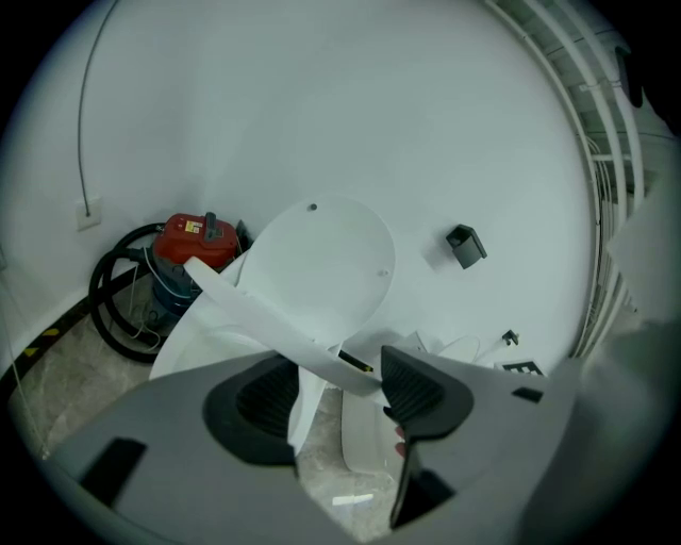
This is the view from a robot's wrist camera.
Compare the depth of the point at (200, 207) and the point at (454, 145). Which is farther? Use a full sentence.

Out of the point at (200, 207) and the point at (454, 145), the one further from the camera is the point at (200, 207).

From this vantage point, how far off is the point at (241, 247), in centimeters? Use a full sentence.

The point at (241, 247) appears at a camera distance of 61.0 cm.

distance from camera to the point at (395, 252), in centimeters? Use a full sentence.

Measured from the camera, the point at (395, 252) is 40.5 cm away.

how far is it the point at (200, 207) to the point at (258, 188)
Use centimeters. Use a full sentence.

The estimated distance from the point at (258, 188) to the point at (200, 207) is 35.8 cm.

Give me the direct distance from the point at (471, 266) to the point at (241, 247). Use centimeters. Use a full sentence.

In the real scene, the point at (471, 266) and the point at (241, 247) are separated by 111.4 cm, point to point.

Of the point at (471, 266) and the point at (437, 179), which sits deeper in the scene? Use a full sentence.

Of the point at (471, 266) and the point at (437, 179), the one sitting further away is the point at (471, 266).

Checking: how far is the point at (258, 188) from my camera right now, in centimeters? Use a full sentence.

The camera sees the point at (258, 188) at a depth of 64.4 cm.

